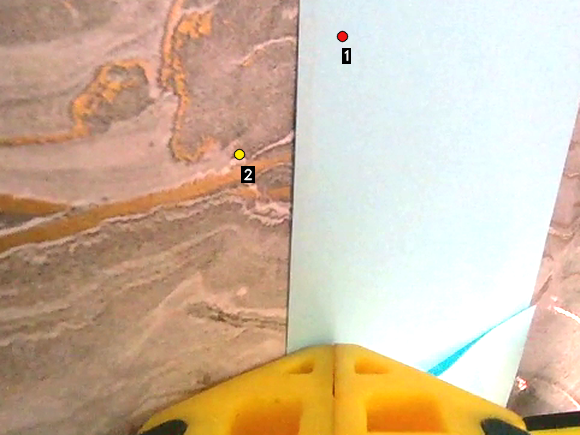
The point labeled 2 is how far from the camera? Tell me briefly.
About 6.7 cm from the camera.
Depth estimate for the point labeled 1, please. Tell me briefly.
Depth: 7.2 cm.
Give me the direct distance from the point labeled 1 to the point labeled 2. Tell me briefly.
I get 2.5 cm.
